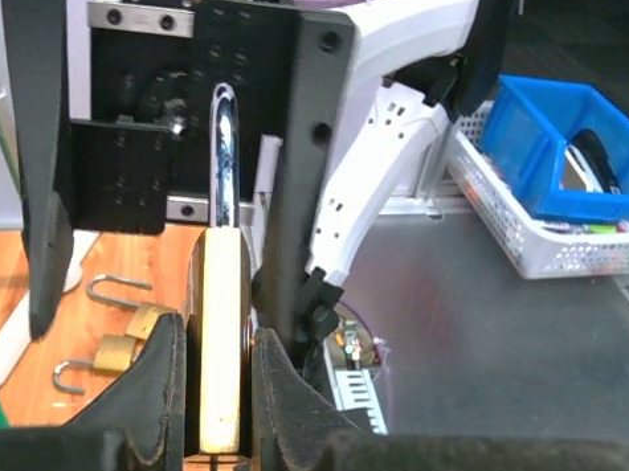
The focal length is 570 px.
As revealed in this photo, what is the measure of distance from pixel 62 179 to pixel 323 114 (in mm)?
95

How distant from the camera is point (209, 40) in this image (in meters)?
0.214

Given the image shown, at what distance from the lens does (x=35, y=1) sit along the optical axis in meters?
0.185

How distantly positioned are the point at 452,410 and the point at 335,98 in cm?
50.7

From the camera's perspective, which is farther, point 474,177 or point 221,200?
point 474,177

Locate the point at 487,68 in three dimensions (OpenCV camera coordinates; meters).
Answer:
(0.151, -0.149, 0.545)

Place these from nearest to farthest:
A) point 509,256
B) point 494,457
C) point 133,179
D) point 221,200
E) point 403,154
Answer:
1. point 494,457
2. point 221,200
3. point 133,179
4. point 403,154
5. point 509,256

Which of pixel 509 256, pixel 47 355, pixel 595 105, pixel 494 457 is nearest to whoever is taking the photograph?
pixel 494 457

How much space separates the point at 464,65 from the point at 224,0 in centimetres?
36.7

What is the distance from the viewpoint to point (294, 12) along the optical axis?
0.701ft

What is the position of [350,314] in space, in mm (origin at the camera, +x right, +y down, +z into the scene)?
(41, 98, 720)

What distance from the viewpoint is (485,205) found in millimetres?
864

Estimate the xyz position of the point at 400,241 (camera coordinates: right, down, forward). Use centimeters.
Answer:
(11.8, 0.9, 84.2)

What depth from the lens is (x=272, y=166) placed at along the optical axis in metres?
0.247

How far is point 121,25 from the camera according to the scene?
0.697 ft

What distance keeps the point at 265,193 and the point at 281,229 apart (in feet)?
0.185

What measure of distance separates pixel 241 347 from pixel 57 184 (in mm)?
105

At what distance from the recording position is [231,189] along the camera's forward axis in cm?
14.7

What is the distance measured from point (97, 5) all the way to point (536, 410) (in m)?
0.616

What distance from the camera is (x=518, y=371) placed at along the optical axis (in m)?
0.691

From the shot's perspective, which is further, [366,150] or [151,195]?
[366,150]

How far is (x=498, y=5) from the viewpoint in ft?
1.635

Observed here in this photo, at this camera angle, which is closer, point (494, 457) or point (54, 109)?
point (494, 457)
